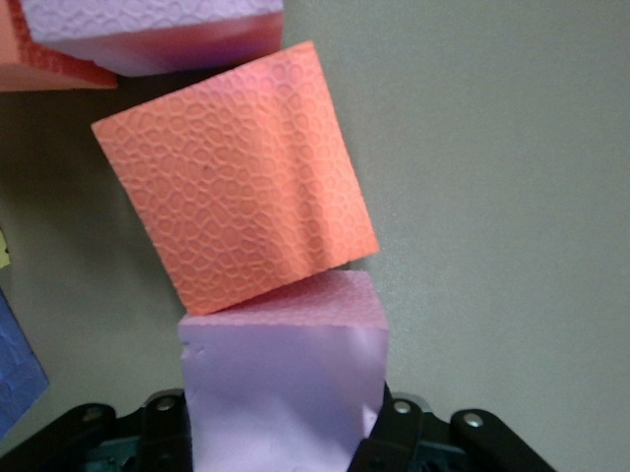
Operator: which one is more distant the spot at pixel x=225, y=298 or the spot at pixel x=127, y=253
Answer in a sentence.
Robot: Checking the spot at pixel x=225, y=298 against the spot at pixel x=127, y=253, the farther from the camera turns out to be the spot at pixel x=127, y=253.
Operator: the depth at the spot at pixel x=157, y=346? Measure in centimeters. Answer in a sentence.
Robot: Measured from the camera, the spot at pixel x=157, y=346 is 18cm away.
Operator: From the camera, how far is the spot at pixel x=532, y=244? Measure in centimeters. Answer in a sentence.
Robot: The camera sees the spot at pixel x=532, y=244 at a depth of 18cm.
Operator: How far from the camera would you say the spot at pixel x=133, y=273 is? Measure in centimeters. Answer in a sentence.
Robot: The camera sees the spot at pixel x=133, y=273 at a depth of 17cm.
